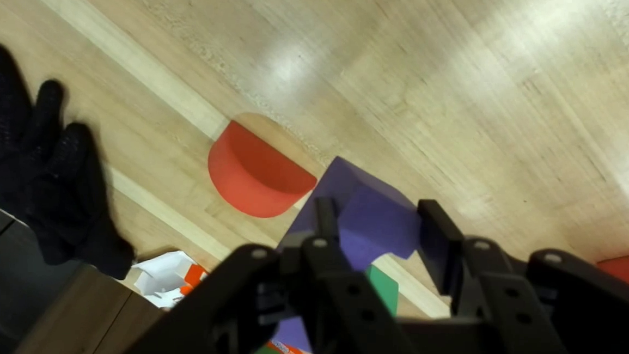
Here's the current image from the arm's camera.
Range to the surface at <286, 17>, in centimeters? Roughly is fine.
23

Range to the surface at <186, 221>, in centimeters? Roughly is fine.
39

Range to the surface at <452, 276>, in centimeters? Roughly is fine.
14

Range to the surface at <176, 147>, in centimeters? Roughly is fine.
32

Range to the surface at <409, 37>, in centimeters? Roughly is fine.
23

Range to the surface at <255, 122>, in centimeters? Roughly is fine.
29

